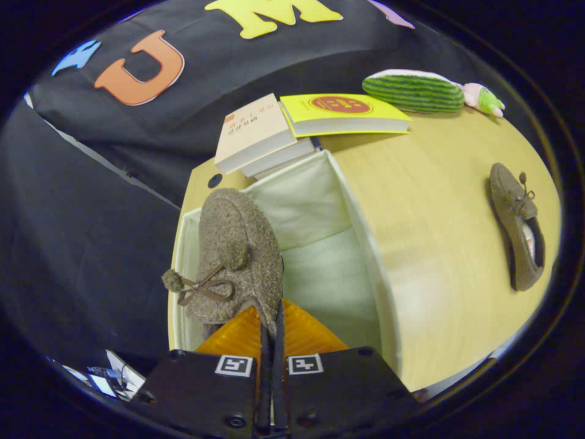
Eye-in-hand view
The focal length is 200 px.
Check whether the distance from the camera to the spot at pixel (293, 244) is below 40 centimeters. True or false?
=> True.
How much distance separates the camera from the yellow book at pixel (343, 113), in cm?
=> Around 33.5 centimeters.
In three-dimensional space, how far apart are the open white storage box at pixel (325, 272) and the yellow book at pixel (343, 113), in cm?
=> Around 34.0 centimeters.
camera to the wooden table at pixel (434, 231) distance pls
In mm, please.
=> Around 259 millimeters.
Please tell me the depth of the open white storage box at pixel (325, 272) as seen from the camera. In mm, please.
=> Around 300 millimeters.
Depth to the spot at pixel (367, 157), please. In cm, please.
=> Around 37.7 centimeters.
